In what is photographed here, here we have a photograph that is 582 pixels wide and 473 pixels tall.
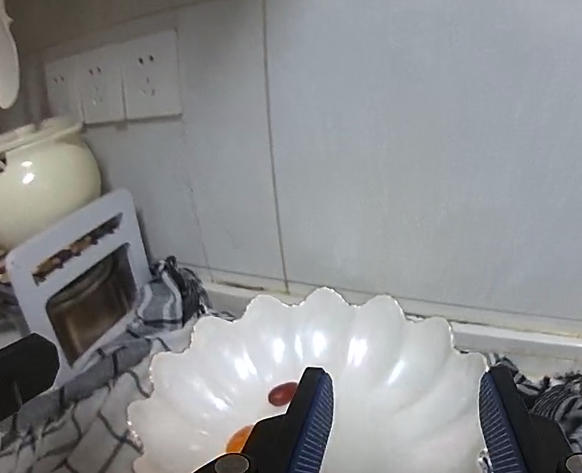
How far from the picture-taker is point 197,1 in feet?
1.352

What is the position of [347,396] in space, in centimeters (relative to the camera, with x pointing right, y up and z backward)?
(4.8, -14.6, -39.9)

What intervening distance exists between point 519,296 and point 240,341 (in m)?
0.268

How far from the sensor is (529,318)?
38.7cm

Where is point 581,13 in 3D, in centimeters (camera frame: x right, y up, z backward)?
(20.7, 17.5, -26.4)

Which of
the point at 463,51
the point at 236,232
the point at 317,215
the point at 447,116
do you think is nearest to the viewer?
the point at 463,51

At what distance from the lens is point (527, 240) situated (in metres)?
0.360

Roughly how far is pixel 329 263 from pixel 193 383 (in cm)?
18.2

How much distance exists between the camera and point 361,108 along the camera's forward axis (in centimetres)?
38.2

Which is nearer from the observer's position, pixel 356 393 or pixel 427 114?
pixel 427 114

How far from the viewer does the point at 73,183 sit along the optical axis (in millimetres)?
464

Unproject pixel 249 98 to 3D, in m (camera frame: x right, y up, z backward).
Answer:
(-0.045, 0.132, -0.430)

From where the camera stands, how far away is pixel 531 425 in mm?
79

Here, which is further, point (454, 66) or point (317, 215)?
point (317, 215)

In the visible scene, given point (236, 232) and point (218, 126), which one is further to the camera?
point (236, 232)

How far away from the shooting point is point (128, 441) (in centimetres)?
38.5

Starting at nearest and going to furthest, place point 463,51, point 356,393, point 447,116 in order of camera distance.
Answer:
point 463,51 < point 447,116 < point 356,393

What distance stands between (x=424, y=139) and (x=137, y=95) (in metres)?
0.323

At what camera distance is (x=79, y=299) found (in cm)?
47.5

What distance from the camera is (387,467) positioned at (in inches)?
12.66

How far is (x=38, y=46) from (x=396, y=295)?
590mm

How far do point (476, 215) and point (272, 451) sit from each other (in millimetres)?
338

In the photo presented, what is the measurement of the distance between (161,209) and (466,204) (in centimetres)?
35.5
